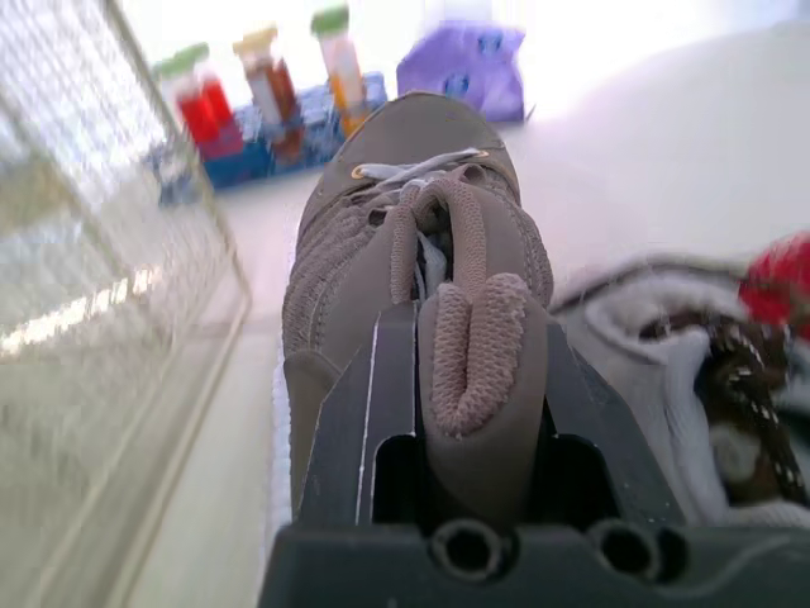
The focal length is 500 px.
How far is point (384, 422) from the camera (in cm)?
6.3
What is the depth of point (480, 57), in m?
0.429
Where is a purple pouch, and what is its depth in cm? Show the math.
Pixel: (462, 62)
Edge pixels: (398, 71), (518, 71)
Size in the image = 518 - 398 = 120 px
Actual size ≈ 10.9 cm
Depth = focal length * actual size / size in the image = 500 * 10.9 / 120 = 45.4 cm
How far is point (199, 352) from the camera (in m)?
0.263
